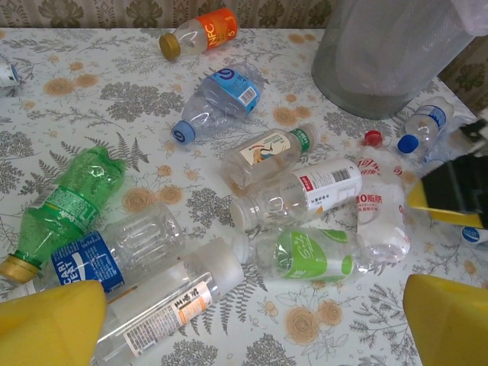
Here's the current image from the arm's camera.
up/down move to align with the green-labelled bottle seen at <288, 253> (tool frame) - 6 in down
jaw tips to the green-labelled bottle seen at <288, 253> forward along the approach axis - 8 in
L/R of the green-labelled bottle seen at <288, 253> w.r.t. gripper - right
